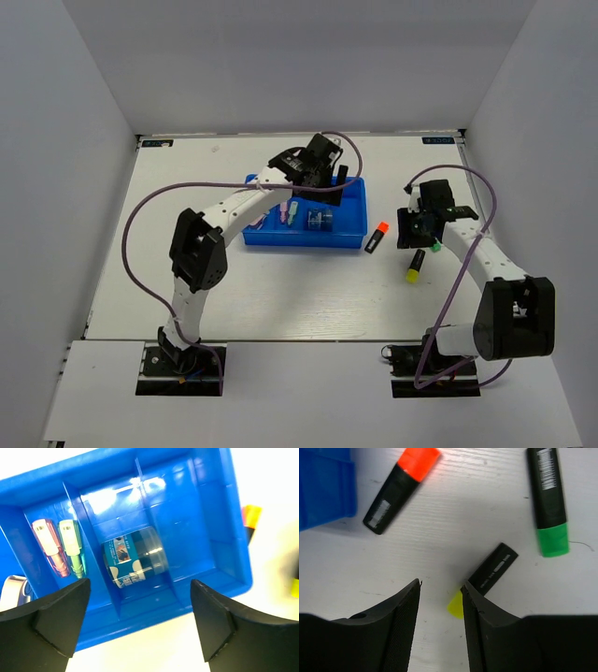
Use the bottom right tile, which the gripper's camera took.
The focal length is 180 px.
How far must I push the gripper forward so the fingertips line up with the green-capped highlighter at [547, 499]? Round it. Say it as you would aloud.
Three inches.
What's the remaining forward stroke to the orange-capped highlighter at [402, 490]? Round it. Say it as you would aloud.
Three inches.
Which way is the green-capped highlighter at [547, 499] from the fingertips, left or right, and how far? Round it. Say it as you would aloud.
Right: four inches.
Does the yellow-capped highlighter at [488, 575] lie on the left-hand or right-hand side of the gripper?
Right.
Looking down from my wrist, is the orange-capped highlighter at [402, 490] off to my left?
Yes.
